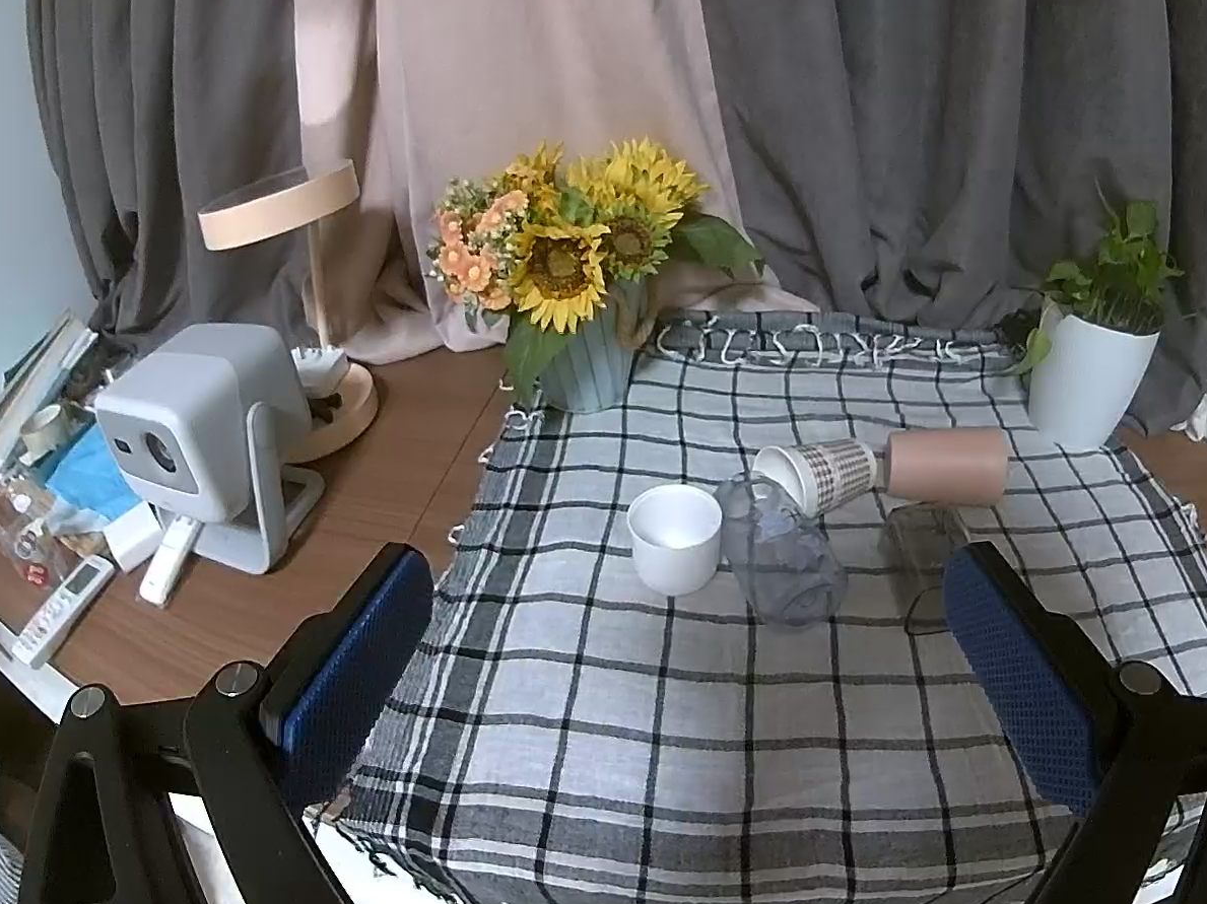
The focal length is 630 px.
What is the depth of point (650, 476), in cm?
57.6
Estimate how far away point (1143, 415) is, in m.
0.620
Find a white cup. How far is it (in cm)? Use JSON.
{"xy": [674, 526], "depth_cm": 46.9}
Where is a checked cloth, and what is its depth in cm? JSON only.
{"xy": [584, 746], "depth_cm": 34.0}
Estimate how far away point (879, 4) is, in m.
0.535
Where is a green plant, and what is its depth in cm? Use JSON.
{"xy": [1114, 288], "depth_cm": 54.1}
